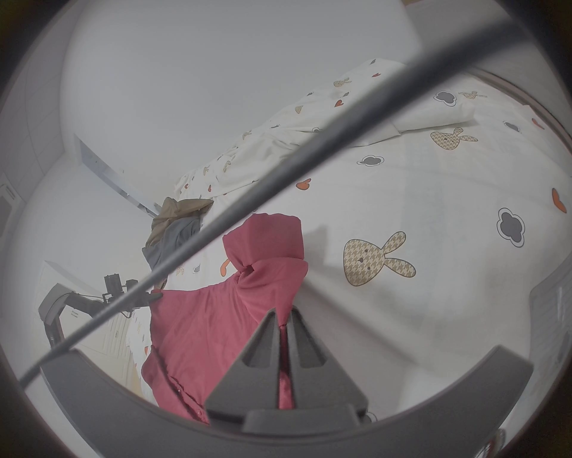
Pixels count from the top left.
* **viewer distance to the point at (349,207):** 8.8 in
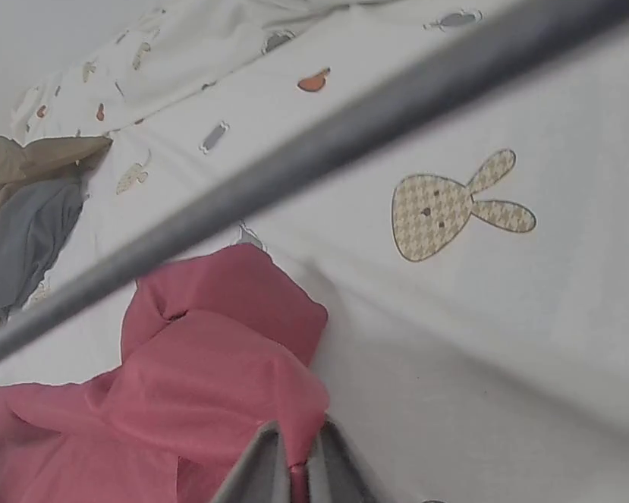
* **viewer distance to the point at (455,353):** 7.1 in
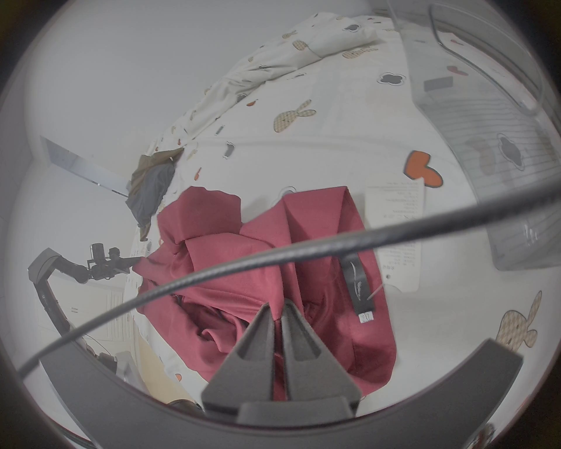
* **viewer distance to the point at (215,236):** 5.3 in
